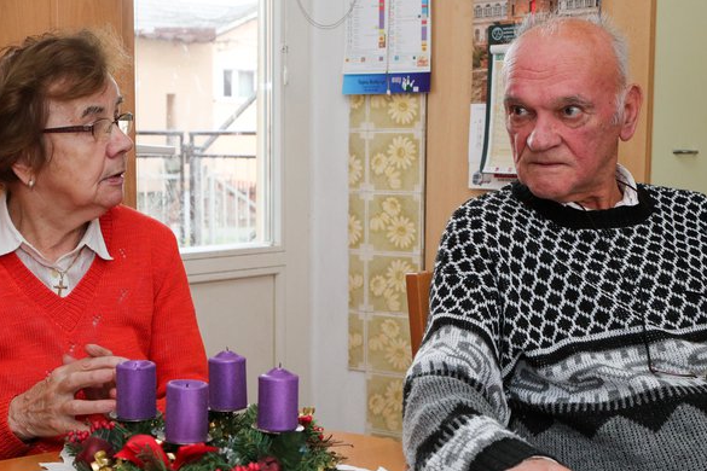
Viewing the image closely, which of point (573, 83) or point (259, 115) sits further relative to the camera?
point (259, 115)

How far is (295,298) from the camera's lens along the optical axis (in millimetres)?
3083

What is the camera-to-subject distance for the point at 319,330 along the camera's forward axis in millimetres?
3130

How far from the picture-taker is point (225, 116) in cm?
292

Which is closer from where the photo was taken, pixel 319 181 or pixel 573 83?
pixel 573 83

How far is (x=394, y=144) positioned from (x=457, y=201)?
0.27 m

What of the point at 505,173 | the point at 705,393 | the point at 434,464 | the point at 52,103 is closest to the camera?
the point at 434,464

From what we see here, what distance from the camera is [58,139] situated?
1.62 m

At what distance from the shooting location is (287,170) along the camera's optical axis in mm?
3006

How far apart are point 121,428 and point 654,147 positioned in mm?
1795

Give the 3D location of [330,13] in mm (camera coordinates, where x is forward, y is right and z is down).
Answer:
(3019, -72, -690)

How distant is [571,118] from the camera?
1.55m

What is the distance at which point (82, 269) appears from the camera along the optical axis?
1.63m

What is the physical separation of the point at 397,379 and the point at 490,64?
100 cm

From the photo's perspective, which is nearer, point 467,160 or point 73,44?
point 73,44

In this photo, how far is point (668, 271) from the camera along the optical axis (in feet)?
4.88

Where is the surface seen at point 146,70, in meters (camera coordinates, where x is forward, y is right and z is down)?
(2.70, -0.58, -0.46)

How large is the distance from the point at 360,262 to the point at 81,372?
5.94 ft

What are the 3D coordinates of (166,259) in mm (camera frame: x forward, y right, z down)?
(1708, -332, 42)

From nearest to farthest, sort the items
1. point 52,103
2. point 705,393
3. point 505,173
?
1. point 705,393
2. point 52,103
3. point 505,173

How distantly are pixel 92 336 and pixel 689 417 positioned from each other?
917 millimetres

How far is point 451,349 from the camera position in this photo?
1.26 meters

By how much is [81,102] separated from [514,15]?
1395 millimetres
